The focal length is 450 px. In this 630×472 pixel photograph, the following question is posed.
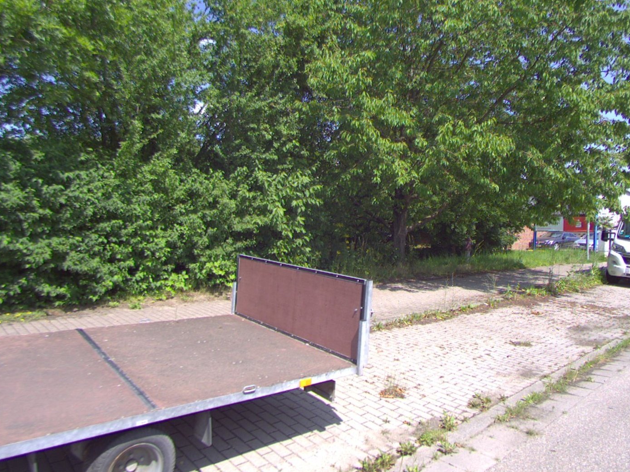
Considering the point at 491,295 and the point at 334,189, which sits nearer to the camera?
the point at 491,295

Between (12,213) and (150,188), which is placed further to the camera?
(150,188)

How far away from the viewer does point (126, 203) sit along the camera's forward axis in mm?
7097

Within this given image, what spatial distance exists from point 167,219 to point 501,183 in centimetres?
817

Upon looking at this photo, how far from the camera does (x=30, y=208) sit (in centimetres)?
608

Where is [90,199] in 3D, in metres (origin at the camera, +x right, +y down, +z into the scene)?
(-3.60, -0.56, 7.16)

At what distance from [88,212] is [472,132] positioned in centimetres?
653

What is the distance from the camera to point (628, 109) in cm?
841

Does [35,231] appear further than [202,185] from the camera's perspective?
No

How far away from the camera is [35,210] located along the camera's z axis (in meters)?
6.07

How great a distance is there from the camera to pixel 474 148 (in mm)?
8877

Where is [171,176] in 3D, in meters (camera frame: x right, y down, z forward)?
(-2.70, -1.08, 8.42)

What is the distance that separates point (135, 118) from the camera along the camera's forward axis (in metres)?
7.92

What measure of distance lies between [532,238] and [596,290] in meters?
22.7

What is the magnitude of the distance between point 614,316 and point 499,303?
2.02 m

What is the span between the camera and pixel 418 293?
917cm

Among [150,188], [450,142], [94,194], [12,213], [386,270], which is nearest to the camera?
[12,213]

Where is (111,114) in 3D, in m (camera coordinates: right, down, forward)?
(-3.41, -1.97, 7.51)

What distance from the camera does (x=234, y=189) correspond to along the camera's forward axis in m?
8.63

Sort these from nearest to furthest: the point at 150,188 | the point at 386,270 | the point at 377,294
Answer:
the point at 150,188, the point at 377,294, the point at 386,270

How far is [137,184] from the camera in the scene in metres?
7.94

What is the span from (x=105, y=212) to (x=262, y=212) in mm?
2862

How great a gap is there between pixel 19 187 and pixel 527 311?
8484 mm
